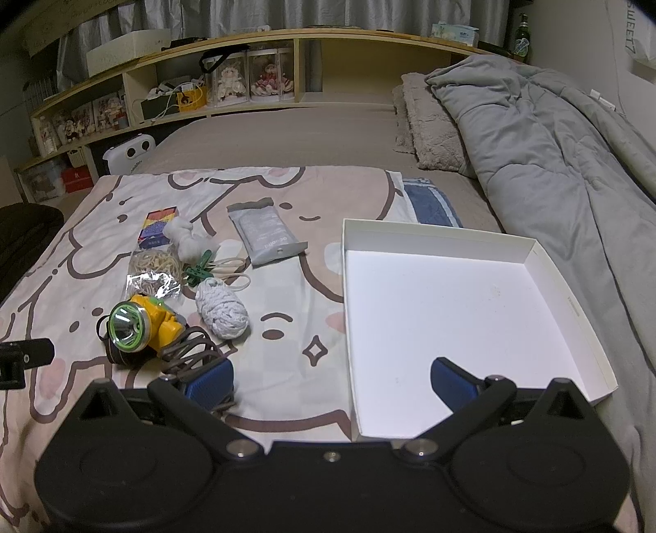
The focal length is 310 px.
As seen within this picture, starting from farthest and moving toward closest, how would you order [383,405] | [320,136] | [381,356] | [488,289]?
1. [320,136]
2. [488,289]
3. [381,356]
4. [383,405]

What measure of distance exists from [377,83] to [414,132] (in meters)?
0.597

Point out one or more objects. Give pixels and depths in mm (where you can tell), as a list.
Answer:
- yellow headlamp (142, 322): 245 mm
- empty white tray (529, 254): 418 mm
- grey duvet (554, 143): 488 mm
- brown wavy hair clip (193, 350)
- white cord ball (222, 307)
- colourful card box (158, 221): 449 mm

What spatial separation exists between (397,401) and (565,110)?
0.765m

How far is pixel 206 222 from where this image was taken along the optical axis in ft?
1.528

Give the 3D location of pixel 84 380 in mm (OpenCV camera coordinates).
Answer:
(-289, 110, 250)

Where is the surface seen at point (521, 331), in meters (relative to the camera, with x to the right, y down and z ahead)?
(0.241, 0.060, 0.338)

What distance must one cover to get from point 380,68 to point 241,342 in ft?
4.061

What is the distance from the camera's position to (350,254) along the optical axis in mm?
410

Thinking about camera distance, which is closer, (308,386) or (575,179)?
(308,386)

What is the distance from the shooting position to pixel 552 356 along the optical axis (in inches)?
12.26

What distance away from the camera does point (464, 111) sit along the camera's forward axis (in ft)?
1.911

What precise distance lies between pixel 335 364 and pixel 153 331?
0.188m

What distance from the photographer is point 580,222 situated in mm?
356

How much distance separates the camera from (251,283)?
0.383 m

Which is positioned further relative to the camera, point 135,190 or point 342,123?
point 342,123

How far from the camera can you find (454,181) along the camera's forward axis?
65.1 cm

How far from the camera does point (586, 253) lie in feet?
1.092
